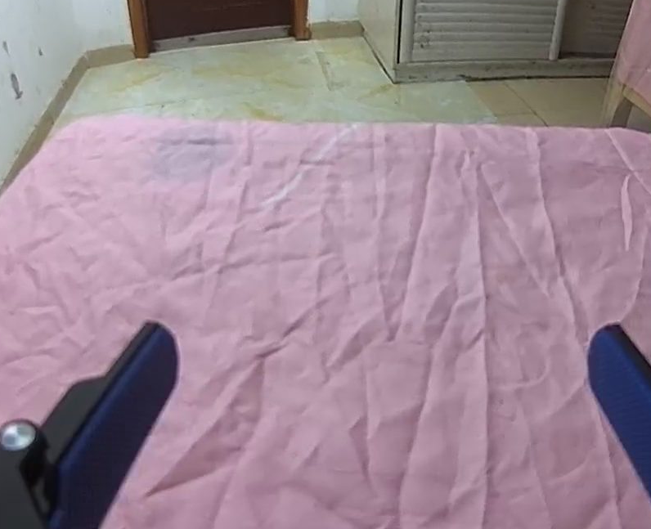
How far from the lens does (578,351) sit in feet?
0.591

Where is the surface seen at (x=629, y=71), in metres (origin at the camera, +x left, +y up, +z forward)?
(-1.037, 0.641, 1.407)

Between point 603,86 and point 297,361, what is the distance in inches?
93.38

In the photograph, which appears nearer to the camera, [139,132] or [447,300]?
[447,300]

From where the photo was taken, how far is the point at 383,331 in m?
0.194

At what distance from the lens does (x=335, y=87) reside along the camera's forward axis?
6.424 ft

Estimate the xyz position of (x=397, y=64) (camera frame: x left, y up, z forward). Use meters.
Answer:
(-0.283, 0.811, 1.920)

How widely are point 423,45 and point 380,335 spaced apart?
1.940 meters

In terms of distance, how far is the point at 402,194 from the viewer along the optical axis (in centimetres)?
25.2

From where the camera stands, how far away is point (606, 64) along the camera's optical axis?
2.017 meters

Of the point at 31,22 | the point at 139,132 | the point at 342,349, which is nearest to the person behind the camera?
the point at 342,349

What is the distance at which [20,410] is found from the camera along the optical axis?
165mm

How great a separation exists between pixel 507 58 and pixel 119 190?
2105 millimetres

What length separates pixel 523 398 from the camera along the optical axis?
168mm

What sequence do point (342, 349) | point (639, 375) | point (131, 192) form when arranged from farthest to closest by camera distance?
point (131, 192) > point (342, 349) > point (639, 375)

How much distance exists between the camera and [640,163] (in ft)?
0.869

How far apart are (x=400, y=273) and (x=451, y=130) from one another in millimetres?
122

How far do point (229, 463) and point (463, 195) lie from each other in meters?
0.172

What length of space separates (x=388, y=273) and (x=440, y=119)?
5.490 ft

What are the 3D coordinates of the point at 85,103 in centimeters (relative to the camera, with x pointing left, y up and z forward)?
(106.4, 65.8, 194.0)

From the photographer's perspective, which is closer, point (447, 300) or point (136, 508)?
point (136, 508)

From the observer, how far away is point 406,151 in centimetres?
27.5
